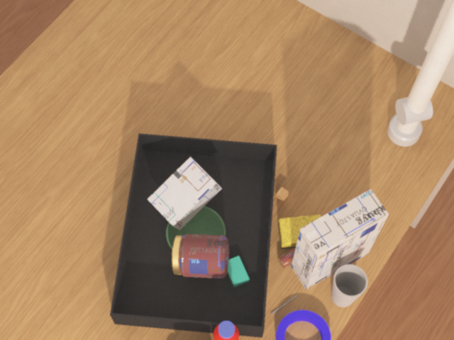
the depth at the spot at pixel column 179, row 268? 1.51 m.
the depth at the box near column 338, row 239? 1.40 m.
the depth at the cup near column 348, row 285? 1.57 m.
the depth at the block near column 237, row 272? 1.58 m.
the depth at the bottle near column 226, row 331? 1.40 m.
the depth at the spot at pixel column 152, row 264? 1.61 m.
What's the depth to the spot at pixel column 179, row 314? The camera is 1.56 m from the spot at pixel column 179, row 314.
